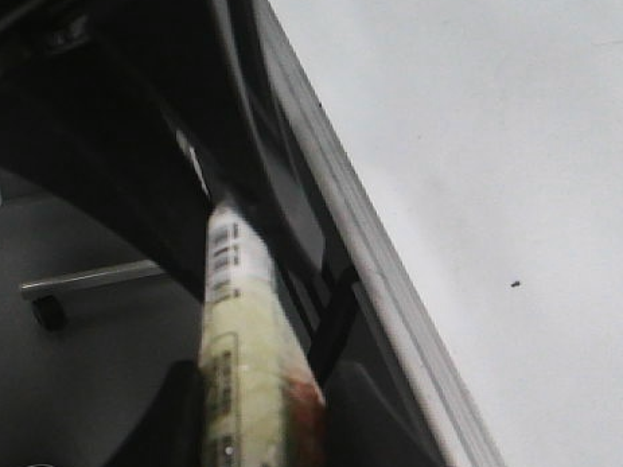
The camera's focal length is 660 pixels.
Could you estimate how far point (31,290) is from the camera? Give it in inches. Return JSON. Answer: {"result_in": 44.7}
Estimate the depth separation of point (102,384) relative to point (377,69). Give it in inches. Return JSON. Answer: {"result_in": 28.9}
Given point (482,365) and point (284,381), return the one farther from the camera. Return JSON. Answer: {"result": "point (482,365)"}
What distance separates point (236,288) from the camera? Give it in inches. Return JSON. Answer: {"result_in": 4.6}
How far is point (354,382) from me, looking through this camera? Give it in inches. Return JSON. Answer: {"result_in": 4.2}
From point (31,290), how far is point (102,384)? Give it in inches. Return JSON. Answer: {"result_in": 8.5}
